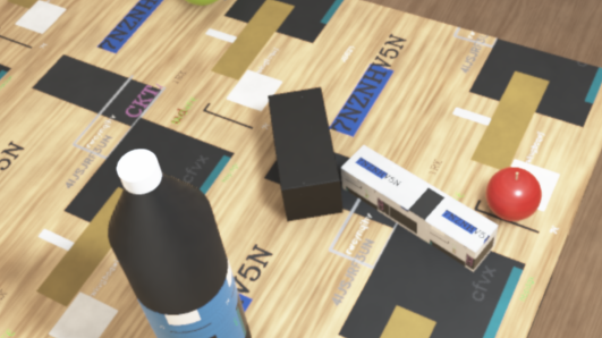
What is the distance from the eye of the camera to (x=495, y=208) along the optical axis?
0.909m

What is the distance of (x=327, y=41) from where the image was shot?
1.132m

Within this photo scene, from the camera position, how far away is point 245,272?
36.49 inches

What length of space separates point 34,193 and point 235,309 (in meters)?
0.367

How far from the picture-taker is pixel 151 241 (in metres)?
0.656

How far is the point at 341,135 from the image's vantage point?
3.382 ft

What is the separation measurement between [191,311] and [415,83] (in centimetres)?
48.0

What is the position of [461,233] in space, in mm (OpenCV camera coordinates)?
(169, 67, 883)

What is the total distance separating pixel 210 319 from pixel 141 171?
0.608 ft

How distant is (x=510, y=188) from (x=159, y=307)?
39.9 centimetres

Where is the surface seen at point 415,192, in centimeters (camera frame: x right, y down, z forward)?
(12.5, 2.5, 92.0)

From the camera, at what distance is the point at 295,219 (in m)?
0.959

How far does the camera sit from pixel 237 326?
80.5cm

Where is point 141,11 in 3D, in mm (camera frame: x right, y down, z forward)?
(-232, -228, 1205)

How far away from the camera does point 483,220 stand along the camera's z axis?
0.890 metres

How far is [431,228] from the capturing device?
2.952 ft
